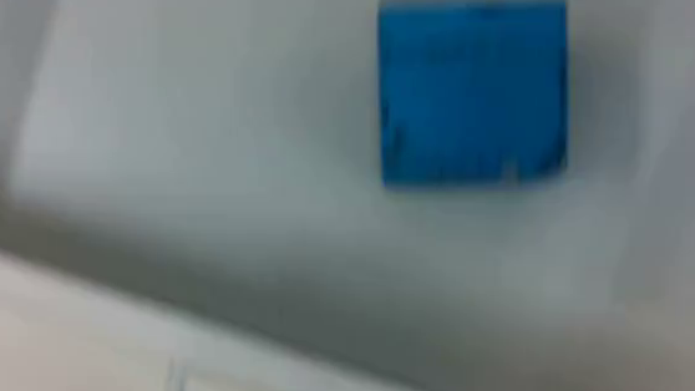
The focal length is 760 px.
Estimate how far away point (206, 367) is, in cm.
27.1
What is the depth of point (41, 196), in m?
0.275
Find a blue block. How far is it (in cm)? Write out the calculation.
Pixel: (472, 74)
Edges: (381, 96), (566, 92)
Size in the image = √((566 − 381)² + (96 − 92)²) = 185 px
Actual size ≈ 5.2 cm
Depth = focal length × actual size / size in the image = 760 × 5.2 / 185 = 21.4 cm
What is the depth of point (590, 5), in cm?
26.6
